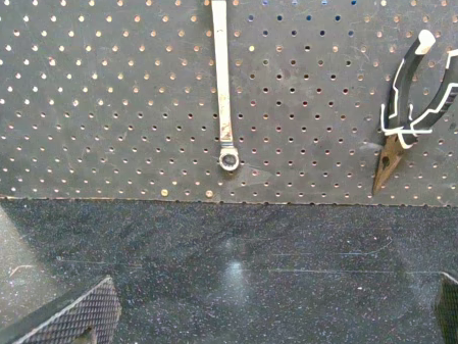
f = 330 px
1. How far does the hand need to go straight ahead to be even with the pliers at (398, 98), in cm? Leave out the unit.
25.5
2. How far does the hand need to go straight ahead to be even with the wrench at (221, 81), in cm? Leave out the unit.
24.6
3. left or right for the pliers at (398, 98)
right
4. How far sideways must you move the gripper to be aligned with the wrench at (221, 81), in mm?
left: 60
